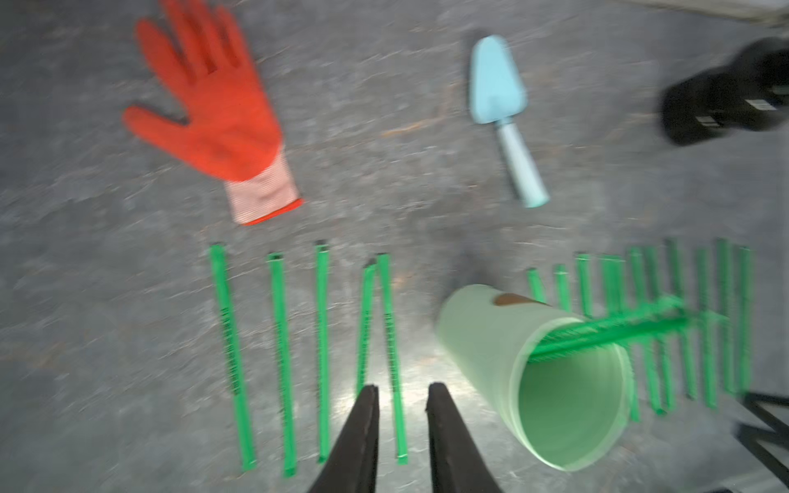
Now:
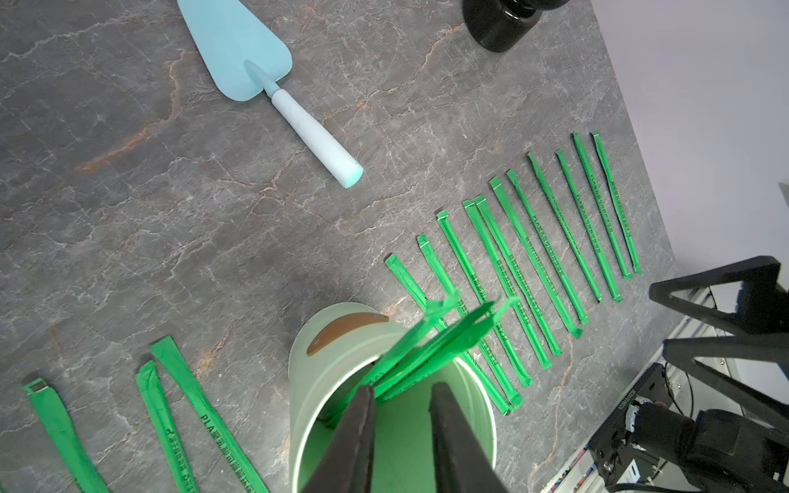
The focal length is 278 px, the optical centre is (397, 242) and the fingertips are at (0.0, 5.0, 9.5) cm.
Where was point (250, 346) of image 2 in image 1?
[426, 284]
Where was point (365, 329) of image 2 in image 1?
[546, 306]
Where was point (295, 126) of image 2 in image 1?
[510, 151]
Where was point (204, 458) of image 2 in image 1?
[376, 341]
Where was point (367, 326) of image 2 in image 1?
[545, 305]
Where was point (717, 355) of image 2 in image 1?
out of view
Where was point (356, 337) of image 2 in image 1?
[538, 307]
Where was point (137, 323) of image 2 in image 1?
[375, 238]
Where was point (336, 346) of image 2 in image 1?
[524, 307]
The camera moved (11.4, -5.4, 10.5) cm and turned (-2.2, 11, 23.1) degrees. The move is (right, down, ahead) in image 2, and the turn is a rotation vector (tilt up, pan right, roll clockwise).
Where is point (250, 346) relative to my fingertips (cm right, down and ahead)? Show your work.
Match in image 1: (426, 284)
Lens distortion: small
Corrected for the turn = (426, 284) rotated by (2.2, -11, -23.1) degrees = (386, 269)
Shift in x = 386 - 250 = 136 px
Pixels from centre = 386 - 397 = -11 px
Depth = (focal length * move right - pixels from centre * move ahead) / shift = (278 * 11.4 - (-11) * 10.5) / 136 = (3169.2 - (-115.5)) / 136 = 3284.7 / 136 = 24.2 cm
Right of the camera: about -12.9 cm
Down from the camera: about 8.4 cm
Offset = (right, down, depth) - fingertips = (-12.9, 8.4, 24.2) - (0.0, 5.0, 9.5) = (-12.9, 3.4, 14.7) cm
Between the fingers? no
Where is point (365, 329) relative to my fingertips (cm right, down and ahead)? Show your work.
Match in image 1: (546, 306)
Lens distortion: small
Corrected for the turn = (546, 306) rotated by (2.2, -11, -23.1) degrees = (493, 242)
Shift in x = 493 - 365 = 128 px
Pixels from centre = 493 - 397 = 96 px
Depth = (focal length * move right - pixels from centre * move ahead) / shift = (278 * 11.4 - 96 * 10.5) / 128 = (3169.2 - 1008) / 128 = 2161.2 / 128 = 16.9 cm
Right of the camera: about -2.0 cm
Down from the camera: about 5.0 cm
Offset = (right, down, depth) - fingertips = (-2.0, 5.0, 16.9) - (0.0, 5.0, 9.5) = (-2.0, 0.0, 7.4) cm
Between the fingers? no
